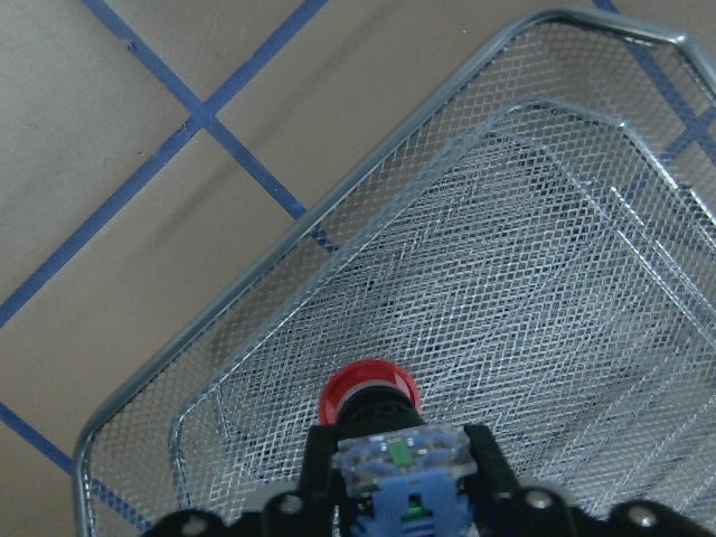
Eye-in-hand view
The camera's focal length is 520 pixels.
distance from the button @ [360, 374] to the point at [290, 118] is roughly 19.6 cm
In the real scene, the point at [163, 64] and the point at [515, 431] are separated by 32.4 cm, point to point.
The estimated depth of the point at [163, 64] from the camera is 31.8 cm.
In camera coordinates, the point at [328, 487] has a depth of 12.3 cm.
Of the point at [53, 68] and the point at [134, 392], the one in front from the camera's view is the point at [134, 392].
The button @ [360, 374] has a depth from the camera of 19.5 cm.
